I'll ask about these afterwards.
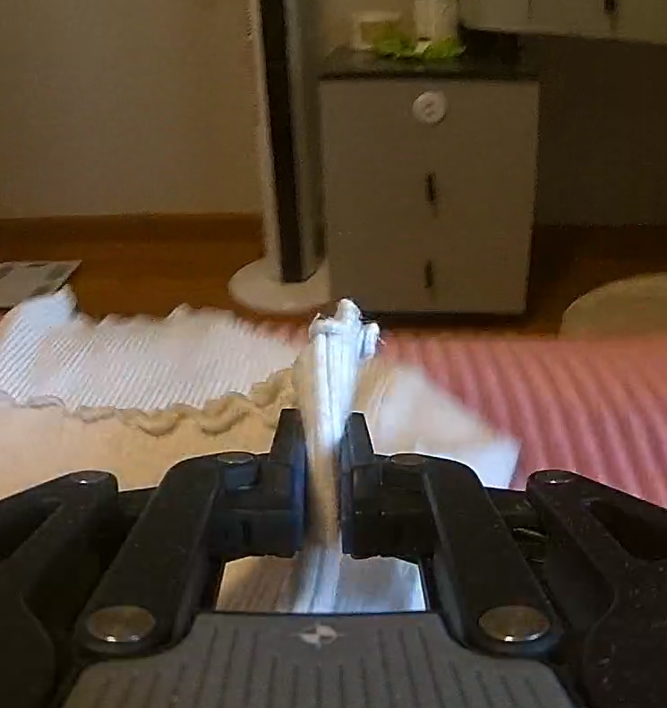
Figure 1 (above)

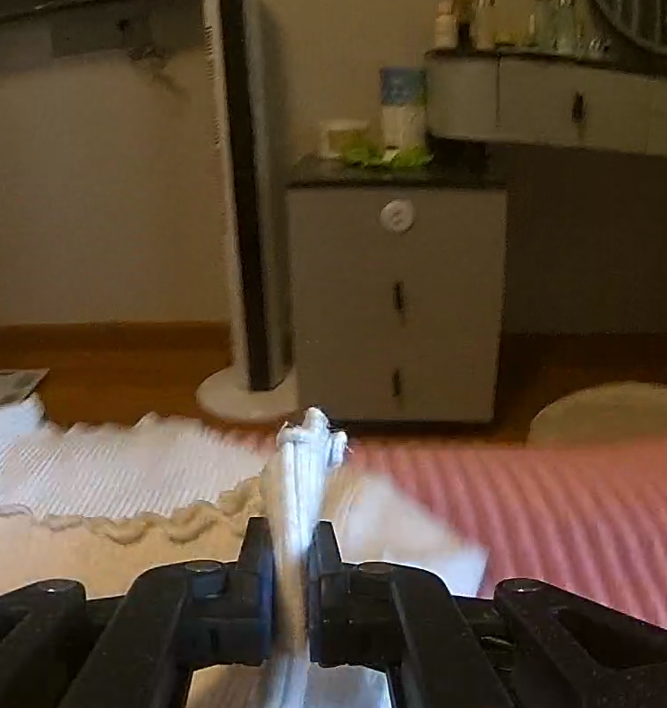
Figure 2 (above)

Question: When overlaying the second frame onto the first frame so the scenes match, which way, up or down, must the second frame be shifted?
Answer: Up

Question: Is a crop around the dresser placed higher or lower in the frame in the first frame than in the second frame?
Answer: Higher

